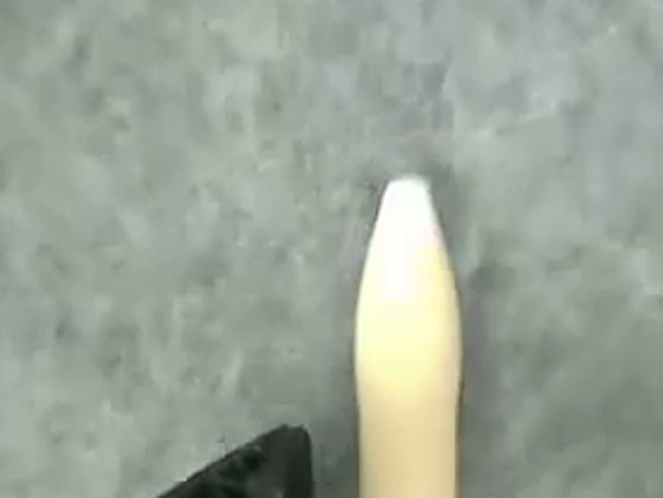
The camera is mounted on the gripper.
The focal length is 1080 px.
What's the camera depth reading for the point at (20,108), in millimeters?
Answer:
113
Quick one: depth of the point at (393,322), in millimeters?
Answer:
110
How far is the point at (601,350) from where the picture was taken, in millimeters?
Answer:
118
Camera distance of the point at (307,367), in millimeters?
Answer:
119
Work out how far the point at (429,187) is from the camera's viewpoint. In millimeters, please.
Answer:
114
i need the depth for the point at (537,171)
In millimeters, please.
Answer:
113
